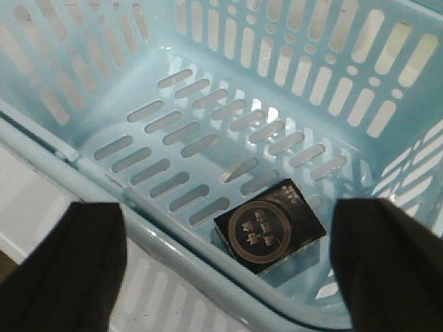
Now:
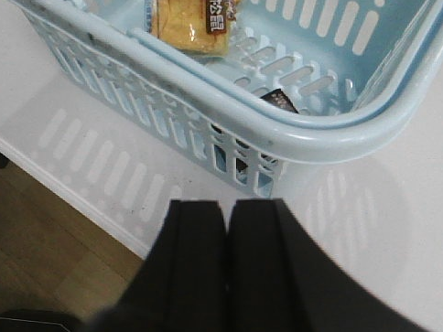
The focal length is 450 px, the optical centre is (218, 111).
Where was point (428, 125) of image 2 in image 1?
out of view
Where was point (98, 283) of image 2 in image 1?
hidden
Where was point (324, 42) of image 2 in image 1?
[337, 120]
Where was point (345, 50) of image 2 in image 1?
[359, 131]
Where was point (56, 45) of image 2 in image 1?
hidden
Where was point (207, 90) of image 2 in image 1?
[212, 276]
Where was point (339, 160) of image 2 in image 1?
out of view
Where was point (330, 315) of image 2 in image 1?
on the gripper
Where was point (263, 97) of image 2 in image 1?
[272, 188]
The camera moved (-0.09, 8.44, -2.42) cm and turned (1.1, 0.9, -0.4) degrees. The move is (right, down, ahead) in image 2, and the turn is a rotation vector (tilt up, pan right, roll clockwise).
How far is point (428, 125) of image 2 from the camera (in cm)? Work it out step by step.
Same point in image 1: out of view, so can't triangulate
Depth ≈ 42.1 cm
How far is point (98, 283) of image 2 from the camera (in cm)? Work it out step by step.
Same point in image 1: hidden, so can't triangulate
Depth ≈ 109.3 cm
